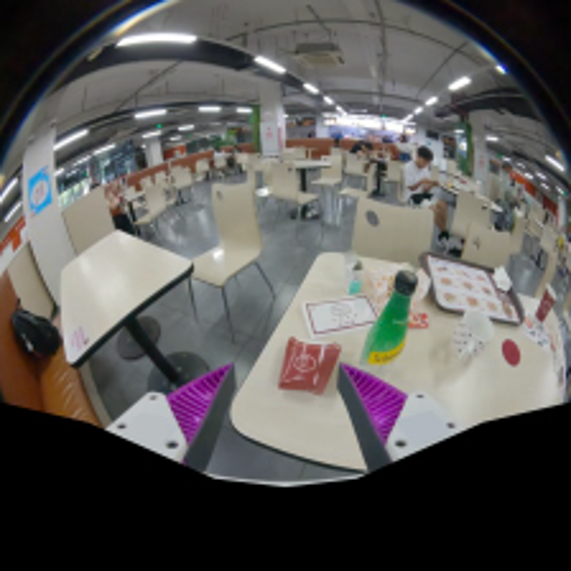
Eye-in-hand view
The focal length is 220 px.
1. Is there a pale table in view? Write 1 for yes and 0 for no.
1
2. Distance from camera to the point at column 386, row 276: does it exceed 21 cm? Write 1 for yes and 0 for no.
1
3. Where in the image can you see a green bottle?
column 391, row 317
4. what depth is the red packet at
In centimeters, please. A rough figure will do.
36
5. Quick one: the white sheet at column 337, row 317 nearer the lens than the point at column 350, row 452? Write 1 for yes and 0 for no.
0
